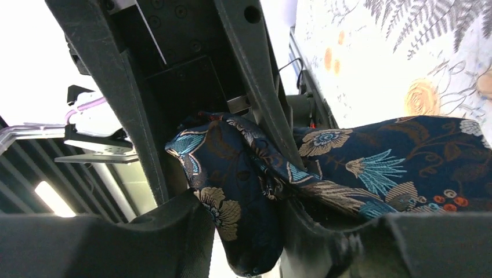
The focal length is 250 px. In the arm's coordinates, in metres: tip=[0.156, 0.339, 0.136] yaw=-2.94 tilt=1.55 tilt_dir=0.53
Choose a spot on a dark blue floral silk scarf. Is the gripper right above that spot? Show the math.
Dark blue floral silk scarf: pixel (238, 180)
Going straight down, the gripper lands at: (464, 166)
Gap right in the picture ~ 0.016 m (measured in the arm's xy plane; from this camera angle, the point appears left of the landing spot)
Gap up in the picture ~ 0.049 m (measured in the arm's xy plane; from this camera angle, the point appears below the landing spot)
Picture right, in the arm's axes = (cos(yaw), sin(yaw)) = (cos(-2.94), sin(-2.94)) = (-0.980, -0.200)
Picture up, in the arm's axes = (-sin(yaw), cos(yaw)) = (0.200, -0.980)
Move = gap right * picture right + gap up * picture up = 0.016 * (-0.980, -0.200) + 0.049 * (0.200, -0.980) = (-0.006, -0.051) m
New position = tip + move = (0.156, 0.339) + (-0.006, -0.051) = (0.150, 0.288) m
Length of the move = sqrt((-0.006)**2 + (-0.051)**2) = 0.051 m
Lined up (within 0.02 m)? 0.051 >= 0.02, so no
